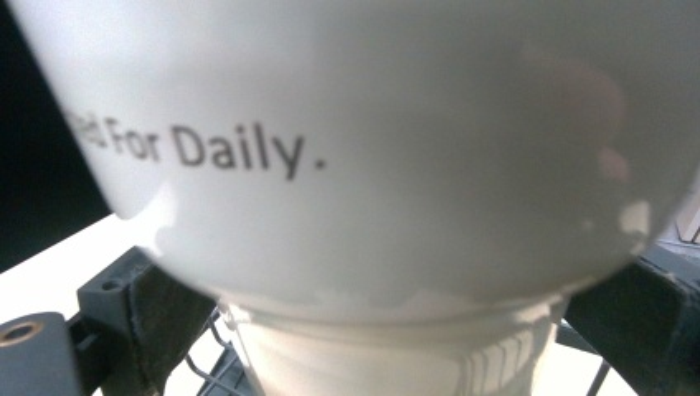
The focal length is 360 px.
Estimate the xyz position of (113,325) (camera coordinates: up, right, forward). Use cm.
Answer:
(-2.3, -4.3, 6.5)

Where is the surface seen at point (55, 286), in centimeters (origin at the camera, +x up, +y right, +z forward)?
(-8.2, -27.0, 32.7)

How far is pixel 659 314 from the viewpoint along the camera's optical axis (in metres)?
0.065

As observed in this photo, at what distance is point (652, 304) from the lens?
0.066 metres

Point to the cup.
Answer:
(355, 141)

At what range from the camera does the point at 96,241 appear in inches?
15.06

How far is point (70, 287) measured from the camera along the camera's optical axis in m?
0.324

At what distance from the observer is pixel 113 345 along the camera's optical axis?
6.6cm

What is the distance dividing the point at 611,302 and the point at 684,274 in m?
0.013

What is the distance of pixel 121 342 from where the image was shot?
0.066 meters

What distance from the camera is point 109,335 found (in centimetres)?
6.6

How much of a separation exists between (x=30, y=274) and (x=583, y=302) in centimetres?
44.9

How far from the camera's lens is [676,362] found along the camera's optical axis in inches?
2.52
